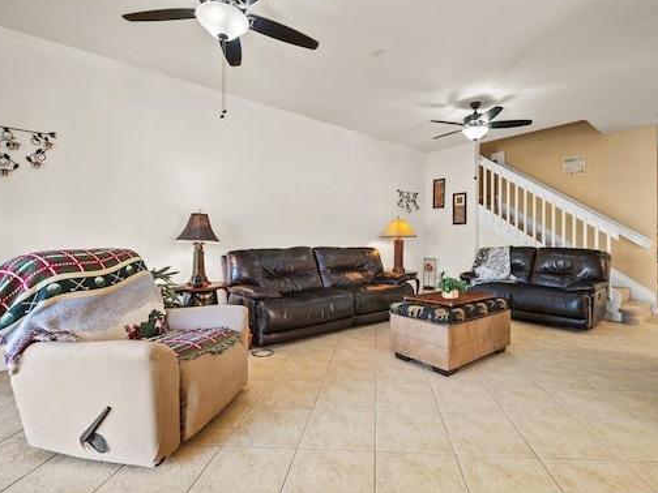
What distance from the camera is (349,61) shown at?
121 inches

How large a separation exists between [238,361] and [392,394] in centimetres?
103

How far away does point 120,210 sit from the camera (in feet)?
11.0

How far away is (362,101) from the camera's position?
3965 millimetres

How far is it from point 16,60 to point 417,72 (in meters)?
3.47

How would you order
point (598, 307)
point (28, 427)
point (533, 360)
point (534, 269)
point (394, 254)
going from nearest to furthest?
point (28, 427) < point (533, 360) < point (598, 307) < point (534, 269) < point (394, 254)

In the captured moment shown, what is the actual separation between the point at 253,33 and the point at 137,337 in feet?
7.94

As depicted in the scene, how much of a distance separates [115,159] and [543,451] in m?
4.01

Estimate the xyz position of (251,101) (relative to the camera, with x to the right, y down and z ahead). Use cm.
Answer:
(-93, -179, 413)

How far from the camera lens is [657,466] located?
1.38 metres

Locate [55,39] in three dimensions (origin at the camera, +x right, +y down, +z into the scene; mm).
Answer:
(-2323, -1778, 3020)

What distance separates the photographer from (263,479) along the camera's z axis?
4.86 feet

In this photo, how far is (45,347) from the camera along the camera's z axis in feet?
5.44

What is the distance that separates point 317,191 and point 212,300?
215 centimetres

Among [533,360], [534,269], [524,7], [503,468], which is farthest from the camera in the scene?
[534,269]

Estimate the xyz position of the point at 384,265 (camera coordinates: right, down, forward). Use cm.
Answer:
(98, 32, 558)

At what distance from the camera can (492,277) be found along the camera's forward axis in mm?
4386

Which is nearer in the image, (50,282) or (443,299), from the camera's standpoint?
(50,282)

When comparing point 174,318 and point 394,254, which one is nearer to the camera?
point 174,318

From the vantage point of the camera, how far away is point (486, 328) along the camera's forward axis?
2678 millimetres

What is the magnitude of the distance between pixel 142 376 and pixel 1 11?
10.1ft

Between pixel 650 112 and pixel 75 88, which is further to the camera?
pixel 650 112

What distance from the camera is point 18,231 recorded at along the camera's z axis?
2950mm
